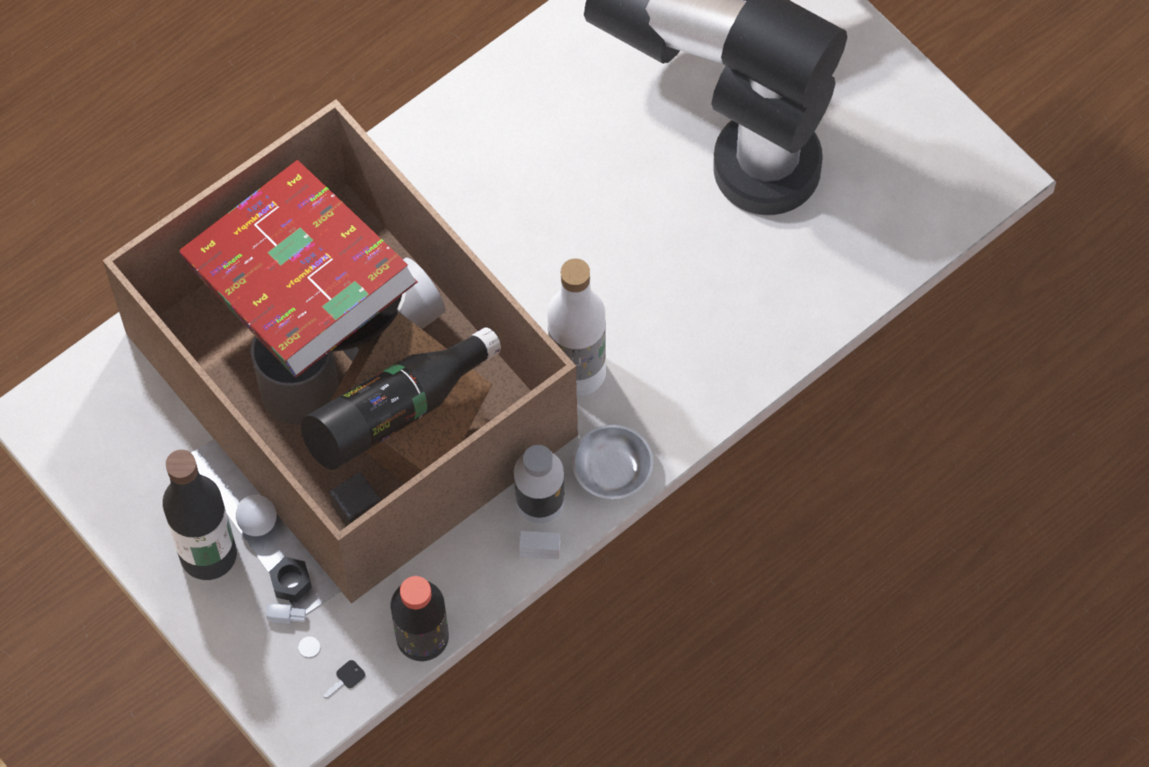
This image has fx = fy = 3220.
Which is the more faraway one, the point at (1028, 721) or the key at (346, 676)?
I'd go with the point at (1028, 721).
i need the depth for the ball at (255, 515)
Somewhere near 3.31 m.
If I drew a straight line from the key at (346, 676) to the point at (252, 154), how long would it be?
It's about 1.33 m.
how far away is the bottle at (419, 619) from the camera in this shot
Approximately 3.20 m.
What's the distance to the point at (252, 154) from the camera position?
Around 4.44 m.
Let me know whether the point at (480, 211) is farther from the camera than 7 m. Reply YES or NO.
NO.
What is the distance between the bottle at (419, 619) and the ball at (255, 515), measured point to point?
Roughly 0.23 m.
